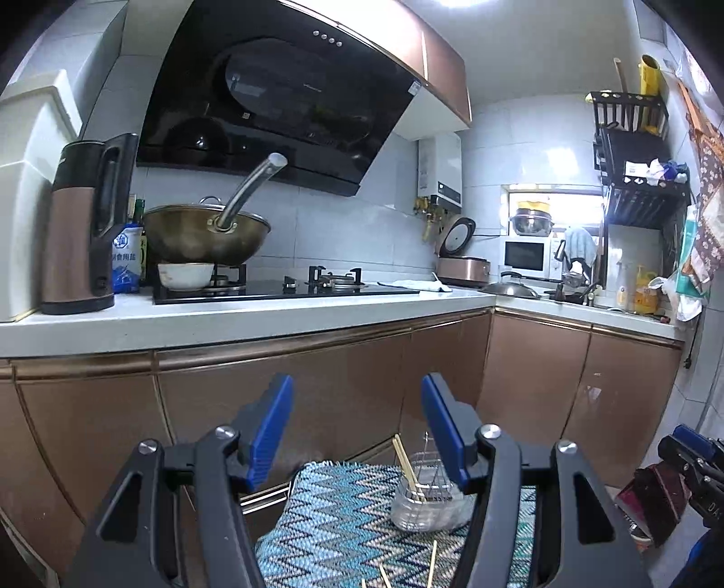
- Find a wok and give the pixel.
- <206, 233>
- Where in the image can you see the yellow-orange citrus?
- Not visible
- what is distance of the zigzag-patterned mat seen at <344, 520> to the camera
- 36.4 cm
- How far from pixel <555, 280> is pixel <406, 124>?
- 116.4 cm
